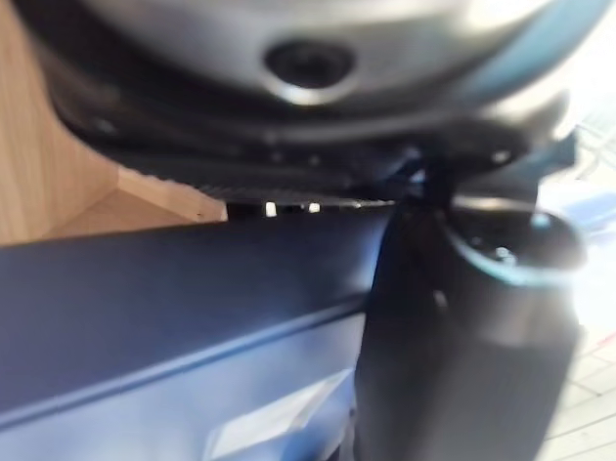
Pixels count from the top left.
Say the depth of the point at x=545, y=377. Report lengths in meters. A rough figure will do. Format: JSON
=> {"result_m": 0.04}
From this vantage point, how far off is the point at x=323, y=342? Report lengths in meters. A rough figure will do. Format: JSON
=> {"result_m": 0.08}
From where this photo was taken, how far away is the point at x=110, y=354? Report lengths in meters. A rough figure will do. Format: JSON
=> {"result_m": 0.05}
